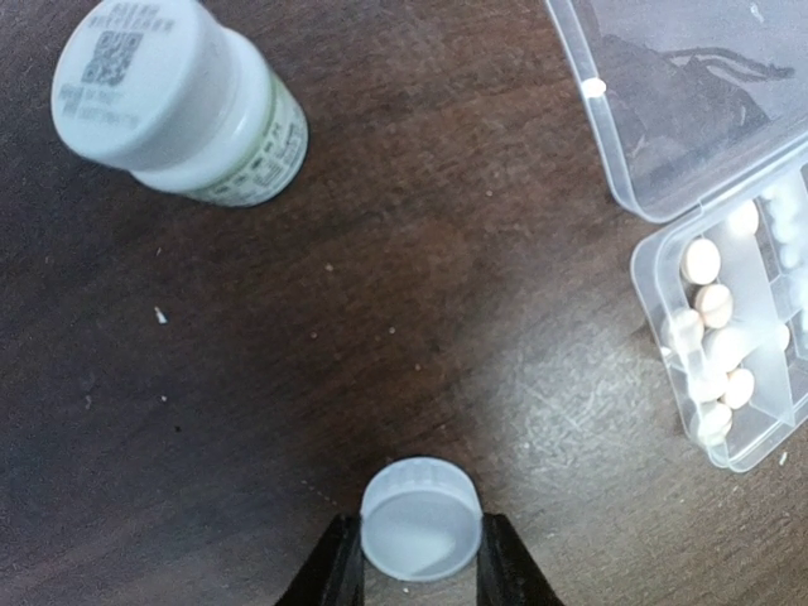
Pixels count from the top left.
If the robot picked up the small bottle, which way would it have to carry it in the image to reach the white cap at 419,518, down or up?
Down.

Does the small bottle have to be shifted right or left in the frame to come in line with the gripper?
Right.

Does the white cap at 419,518 appear to the left or to the right of the small bottle in the frame?
Right.

The white cap at 419,518 is fixed. To meet it, should the small bottle go farther from the camera or closer to the camera? Reply with one of those two words.
Farther.

